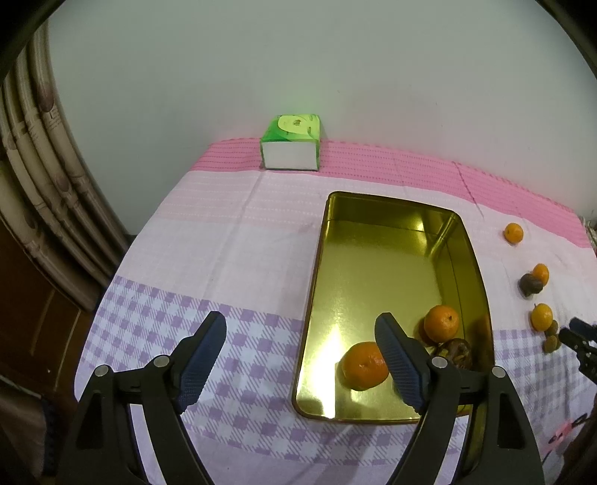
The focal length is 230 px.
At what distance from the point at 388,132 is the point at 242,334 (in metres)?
0.457

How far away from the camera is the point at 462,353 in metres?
0.161

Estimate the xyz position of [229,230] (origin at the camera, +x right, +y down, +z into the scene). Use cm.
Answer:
(-9.3, -2.9, 29.5)

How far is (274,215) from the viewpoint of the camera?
311mm

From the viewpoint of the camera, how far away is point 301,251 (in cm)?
27.1

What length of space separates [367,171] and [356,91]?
168 millimetres

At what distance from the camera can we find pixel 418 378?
63mm

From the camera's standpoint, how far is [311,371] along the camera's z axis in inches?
7.38

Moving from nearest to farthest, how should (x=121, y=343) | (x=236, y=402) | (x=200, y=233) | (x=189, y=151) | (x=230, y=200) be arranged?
(x=236, y=402)
(x=121, y=343)
(x=200, y=233)
(x=230, y=200)
(x=189, y=151)

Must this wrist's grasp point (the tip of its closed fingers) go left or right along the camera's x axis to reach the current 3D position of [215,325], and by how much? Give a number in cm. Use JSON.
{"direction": "left", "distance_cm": 3.8}

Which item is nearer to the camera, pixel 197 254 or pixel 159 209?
pixel 197 254

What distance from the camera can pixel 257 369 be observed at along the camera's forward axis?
0.189 metres

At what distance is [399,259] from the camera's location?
26.0 cm

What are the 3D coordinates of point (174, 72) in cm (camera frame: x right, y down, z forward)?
(-28.3, -40.9, 34.3)

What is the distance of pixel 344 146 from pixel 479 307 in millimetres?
388

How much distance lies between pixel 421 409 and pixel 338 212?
0.832ft

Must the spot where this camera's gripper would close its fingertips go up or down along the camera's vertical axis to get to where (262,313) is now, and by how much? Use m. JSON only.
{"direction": "down", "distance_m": 0.026}

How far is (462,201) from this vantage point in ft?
1.089

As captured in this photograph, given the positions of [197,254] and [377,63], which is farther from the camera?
[377,63]

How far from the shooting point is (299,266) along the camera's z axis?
258 millimetres

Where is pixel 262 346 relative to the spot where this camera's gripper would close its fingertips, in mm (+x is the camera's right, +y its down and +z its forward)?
(-35, 53, 72)

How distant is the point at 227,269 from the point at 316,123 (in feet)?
1.020

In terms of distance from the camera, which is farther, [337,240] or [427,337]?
[337,240]

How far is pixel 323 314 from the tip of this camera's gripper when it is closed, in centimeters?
9.8

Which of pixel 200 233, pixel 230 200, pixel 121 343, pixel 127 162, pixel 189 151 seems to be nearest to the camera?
pixel 121 343

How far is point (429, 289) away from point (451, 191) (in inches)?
9.25

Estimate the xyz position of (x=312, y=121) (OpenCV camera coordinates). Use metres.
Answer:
(0.025, -0.246, 0.380)
